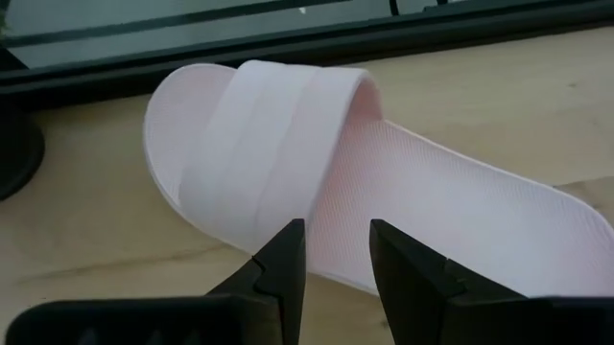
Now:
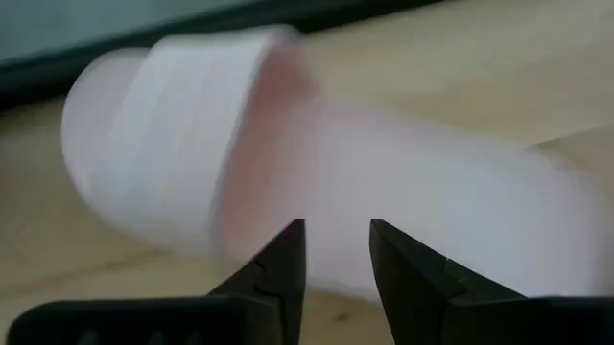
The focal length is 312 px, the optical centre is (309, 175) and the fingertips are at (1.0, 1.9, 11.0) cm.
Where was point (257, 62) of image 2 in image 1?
[353, 93]
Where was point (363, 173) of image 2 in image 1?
[418, 198]
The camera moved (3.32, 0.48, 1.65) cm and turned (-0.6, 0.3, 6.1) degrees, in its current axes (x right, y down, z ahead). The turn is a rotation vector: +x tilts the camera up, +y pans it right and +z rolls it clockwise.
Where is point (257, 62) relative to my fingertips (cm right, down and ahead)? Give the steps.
Same point in image 1: (353, 93)
Lens distortion: small
Without the rotation = (353, 93) rotated by (0.6, -0.3, -6.1) degrees = (342, 85)
Parallax in x = 342 − 257 = 85 px
Pixels from centre = 342 − 309 = 33 px
Depth = (focal length × move right − pixels from centre × move ahead) ÷ parallax = (312 × 3.32 − 33 × 1.65) ÷ 85 = (1035.84 − 54.45) ÷ 85 = 981.39 ÷ 85 = 11.5 cm
Right of the camera = (x − centre x) × depth ÷ focal length = (257 − 309) × 11.5 ÷ 312 = -1.9 cm
Down from the camera = (y − centre y) × depth ÷ focal length = (62 − 175) × 11.5 ÷ 312 = -4.2 cm
From the fingertips = (right, down, depth) − fingertips = (-1.9, -4.2, 11.5) − (1.0, 1.9, 11.0) = (-2.9, -6.1, 0.5) cm
Between the fingers? no
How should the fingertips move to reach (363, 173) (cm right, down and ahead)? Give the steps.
Same point in image 1: (418, 198)
Lens distortion: small
Without the rotation = (418, 198) rotated by (0.6, -0.3, -6.1) degrees = (418, 183)
Parallax in x = 418 − 363 = 55 px
Pixels from centre = 418 − 309 = 109 px
Depth = (focal length × move right − pixels from centre × move ahead) ÷ parallax = (312 × 3.32 − 109 × 1.65) ÷ 55 = (1035.84 − 179.85) ÷ 55 = 855.99 ÷ 55 = 15.6 cm
Right of the camera = (x − centre x) × depth ÷ focal length = (363 − 309) × 15.6 ÷ 312 = 2.7 cm
Down from the camera = (y − centre y) × depth ÷ focal length = (173 − 175) × 15.6 ÷ 312 = -0.1 cm
From the fingertips = (right, down, depth) − fingertips = (2.7, -0.1, 15.6) − (1.0, 1.9, 11.0) = (1.7, -2.0, 4.6) cm
Between the fingers? no
